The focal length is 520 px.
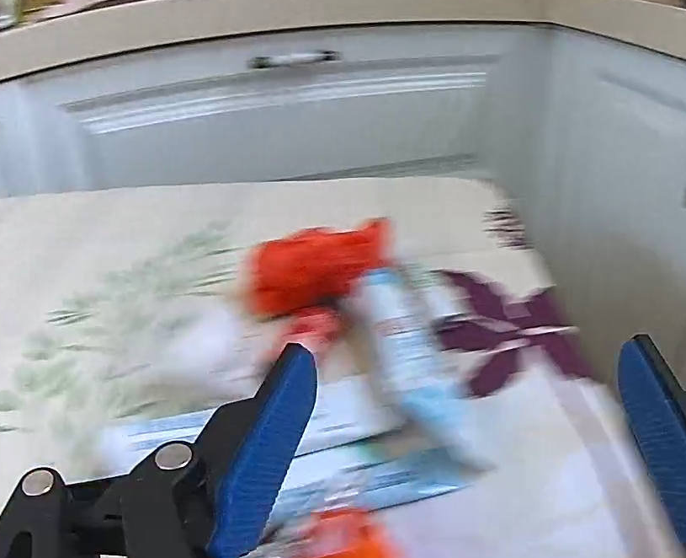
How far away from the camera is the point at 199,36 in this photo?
23.80 inches

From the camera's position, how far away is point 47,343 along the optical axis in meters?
0.309

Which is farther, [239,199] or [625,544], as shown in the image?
[239,199]

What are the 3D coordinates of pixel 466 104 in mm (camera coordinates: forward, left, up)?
(762, -189, 275)

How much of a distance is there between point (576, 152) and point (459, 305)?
555mm

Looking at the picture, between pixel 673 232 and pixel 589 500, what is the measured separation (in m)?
0.526

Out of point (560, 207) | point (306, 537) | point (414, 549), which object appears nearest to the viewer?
point (306, 537)

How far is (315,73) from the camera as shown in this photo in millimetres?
684

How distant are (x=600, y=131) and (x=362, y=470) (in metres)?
0.659

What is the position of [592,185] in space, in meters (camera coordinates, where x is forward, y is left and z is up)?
(0.720, -0.382, 0.142)

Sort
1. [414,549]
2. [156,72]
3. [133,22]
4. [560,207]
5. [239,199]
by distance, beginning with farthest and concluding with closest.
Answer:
[560,207], [156,72], [133,22], [239,199], [414,549]

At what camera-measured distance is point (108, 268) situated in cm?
38.4

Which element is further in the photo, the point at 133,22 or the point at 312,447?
the point at 133,22

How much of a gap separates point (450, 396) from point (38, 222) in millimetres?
445

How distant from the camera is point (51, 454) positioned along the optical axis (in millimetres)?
234

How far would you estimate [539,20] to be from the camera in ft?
2.260

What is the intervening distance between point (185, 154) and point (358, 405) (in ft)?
1.828

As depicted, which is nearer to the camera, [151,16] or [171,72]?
[151,16]

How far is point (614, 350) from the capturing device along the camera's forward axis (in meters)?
0.757

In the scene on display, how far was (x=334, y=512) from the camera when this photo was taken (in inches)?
6.95

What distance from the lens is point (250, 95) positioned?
680mm

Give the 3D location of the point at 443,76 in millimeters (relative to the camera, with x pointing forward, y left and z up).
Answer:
(727, -144, 305)

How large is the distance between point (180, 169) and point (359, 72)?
293 millimetres
